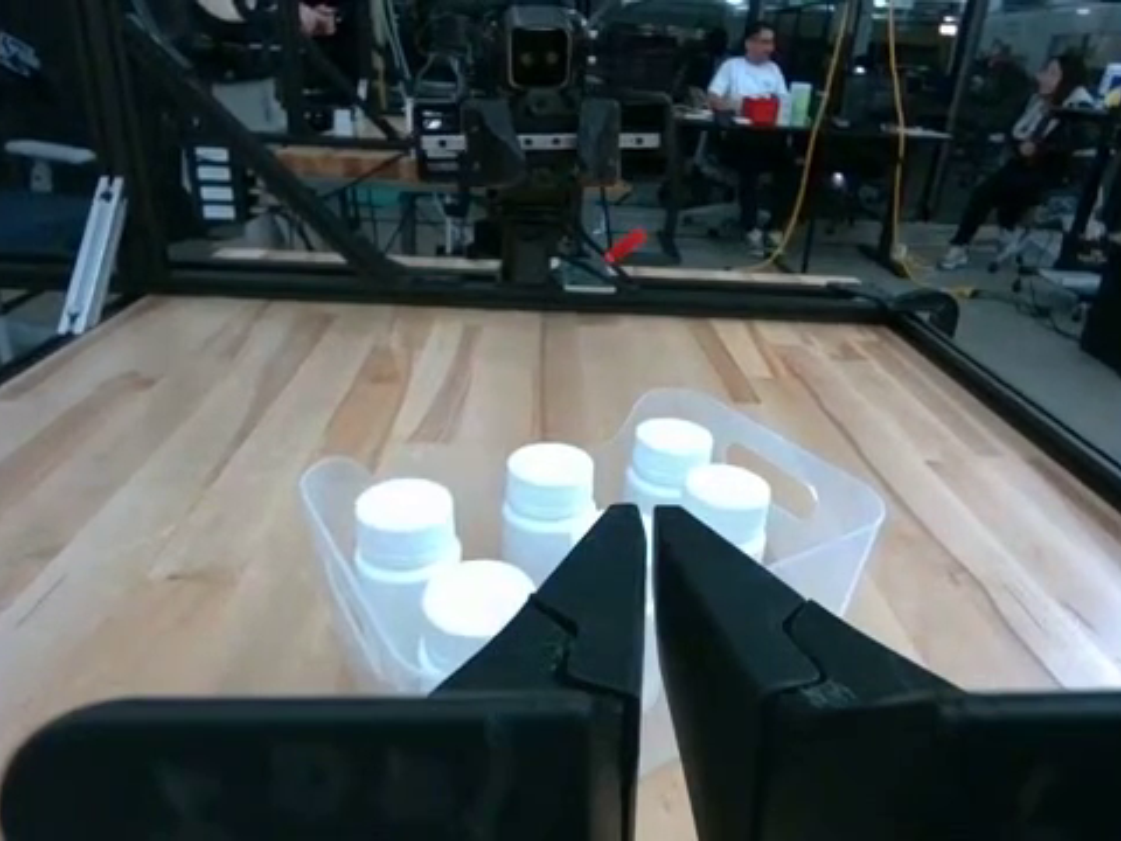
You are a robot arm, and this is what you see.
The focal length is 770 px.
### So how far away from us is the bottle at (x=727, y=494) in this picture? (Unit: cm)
30.2cm

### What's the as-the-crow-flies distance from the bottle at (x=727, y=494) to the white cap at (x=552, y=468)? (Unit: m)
0.073m

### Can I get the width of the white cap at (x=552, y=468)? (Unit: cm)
3.5cm

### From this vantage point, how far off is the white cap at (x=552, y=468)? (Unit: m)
0.319m

